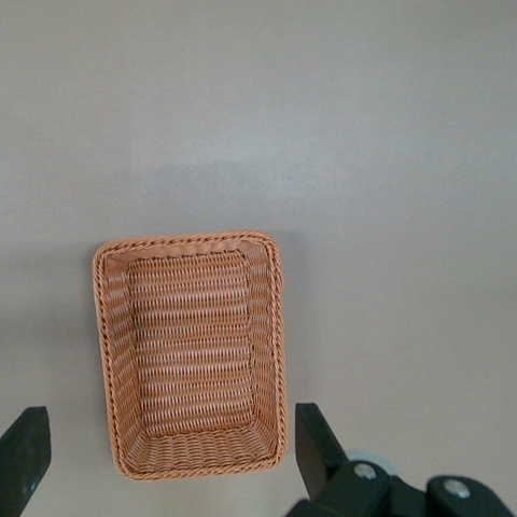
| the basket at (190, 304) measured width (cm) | 23.9 |
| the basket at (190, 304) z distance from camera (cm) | 60.4 |
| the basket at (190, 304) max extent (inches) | 13.3 |
